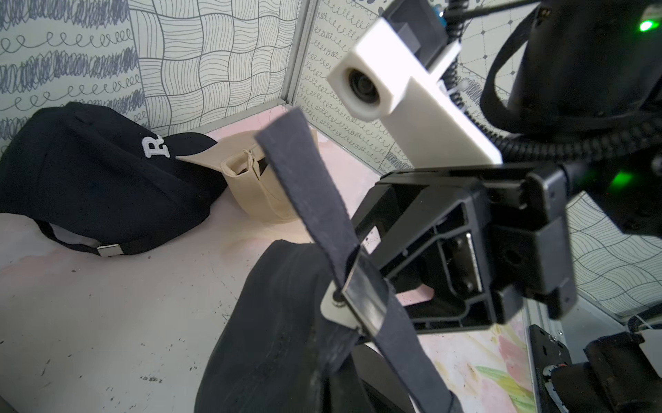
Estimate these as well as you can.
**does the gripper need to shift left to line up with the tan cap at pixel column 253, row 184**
Yes

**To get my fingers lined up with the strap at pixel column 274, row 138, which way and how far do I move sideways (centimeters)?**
left 1.1

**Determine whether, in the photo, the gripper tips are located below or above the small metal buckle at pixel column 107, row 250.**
Below

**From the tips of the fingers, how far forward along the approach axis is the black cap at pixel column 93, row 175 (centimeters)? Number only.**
17.3

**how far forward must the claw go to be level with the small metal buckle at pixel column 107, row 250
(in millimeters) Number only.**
146

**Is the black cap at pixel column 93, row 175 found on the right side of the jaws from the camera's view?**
No

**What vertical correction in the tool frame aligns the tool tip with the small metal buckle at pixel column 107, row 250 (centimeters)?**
down 7.6

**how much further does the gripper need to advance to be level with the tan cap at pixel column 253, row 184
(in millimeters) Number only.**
190

